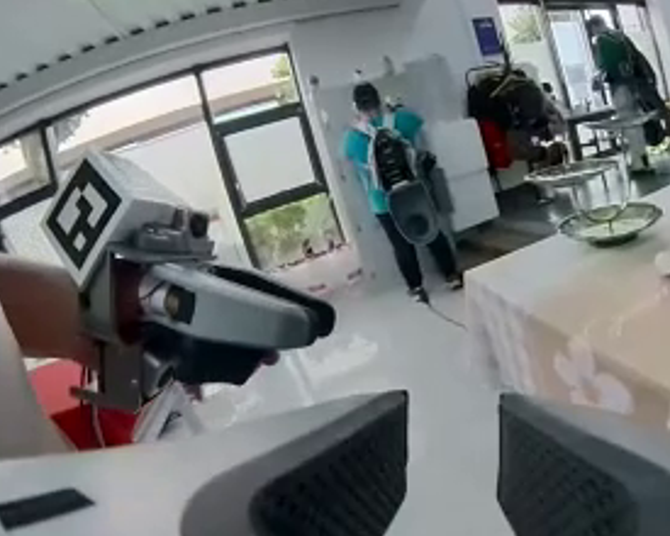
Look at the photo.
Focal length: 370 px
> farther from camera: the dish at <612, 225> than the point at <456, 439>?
No
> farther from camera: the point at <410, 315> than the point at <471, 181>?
No
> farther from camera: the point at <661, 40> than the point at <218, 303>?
Yes
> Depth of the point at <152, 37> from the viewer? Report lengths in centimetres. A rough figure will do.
307 cm
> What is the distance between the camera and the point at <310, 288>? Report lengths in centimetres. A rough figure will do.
350 cm
